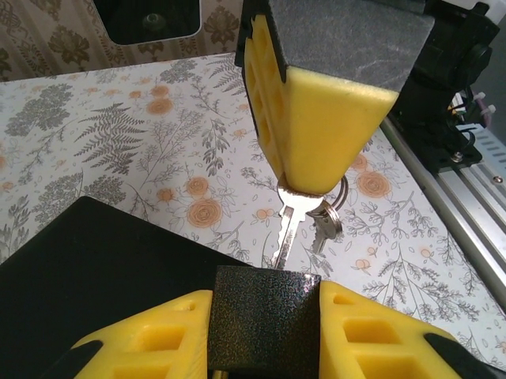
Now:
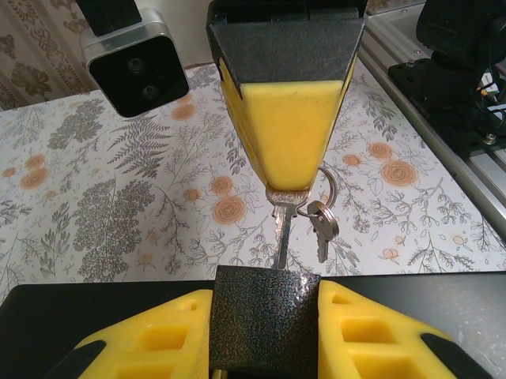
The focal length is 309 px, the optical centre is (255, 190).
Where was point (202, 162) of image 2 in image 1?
[178, 161]
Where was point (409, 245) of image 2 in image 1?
[381, 257]
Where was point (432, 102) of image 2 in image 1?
[406, 117]
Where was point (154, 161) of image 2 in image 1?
[126, 156]
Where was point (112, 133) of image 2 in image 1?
[81, 123]
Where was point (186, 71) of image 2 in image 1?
[165, 63]
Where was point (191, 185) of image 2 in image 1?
[165, 185]
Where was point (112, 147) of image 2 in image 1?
[80, 138]
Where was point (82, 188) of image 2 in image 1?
[45, 181]
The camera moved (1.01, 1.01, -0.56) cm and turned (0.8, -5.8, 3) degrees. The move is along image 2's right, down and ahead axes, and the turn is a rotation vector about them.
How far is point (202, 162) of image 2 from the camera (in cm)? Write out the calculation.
In image 1: (178, 161)
Lens distortion: small
With the camera's turn undone = (178, 161) rotated by (-0.8, 5.8, -3) degrees = (209, 169)
Disparity in x = 209 - 202 = 7 px, too small to triangulate
Depth: about 41.6 cm
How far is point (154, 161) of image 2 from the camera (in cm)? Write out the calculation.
In image 1: (126, 156)
Lens distortion: small
With the camera's turn undone = (126, 156) rotated by (-0.8, 5.8, -3) degrees = (160, 167)
Disparity in x = 160 - 154 = 6 px, too small to triangulate
Depth: about 43.1 cm
